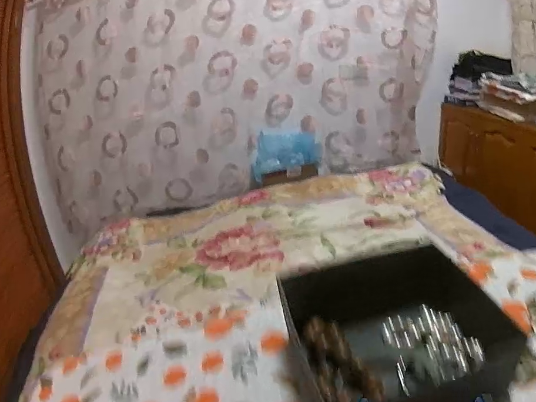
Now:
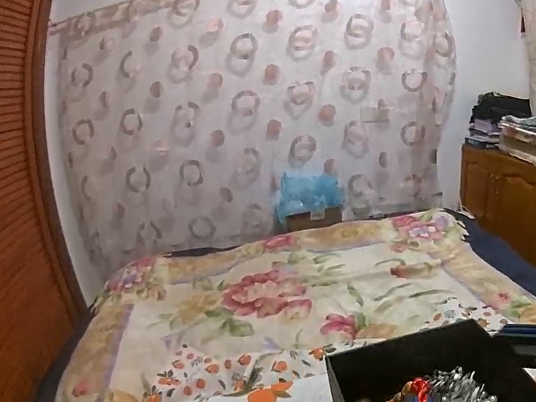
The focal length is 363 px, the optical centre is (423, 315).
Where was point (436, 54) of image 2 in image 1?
[418, 13]
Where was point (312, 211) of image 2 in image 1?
[289, 168]
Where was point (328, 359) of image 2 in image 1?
[280, 284]
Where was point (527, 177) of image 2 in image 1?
[507, 134]
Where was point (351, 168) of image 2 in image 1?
[328, 126]
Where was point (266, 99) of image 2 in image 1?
[243, 59]
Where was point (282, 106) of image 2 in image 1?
[260, 65]
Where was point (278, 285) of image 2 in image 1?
[251, 239]
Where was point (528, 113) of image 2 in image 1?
[509, 72]
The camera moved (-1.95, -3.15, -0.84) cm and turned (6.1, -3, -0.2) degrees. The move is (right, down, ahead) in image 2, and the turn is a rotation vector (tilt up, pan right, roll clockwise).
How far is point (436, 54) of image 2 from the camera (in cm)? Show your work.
Match in image 1: (418, 13)
Lens distortion: too large to triangulate
Depth ≈ 171.3 cm
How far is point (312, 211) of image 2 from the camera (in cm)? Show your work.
Match in image 1: (289, 168)
Lens distortion: too large to triangulate
Depth ≈ 177.7 cm
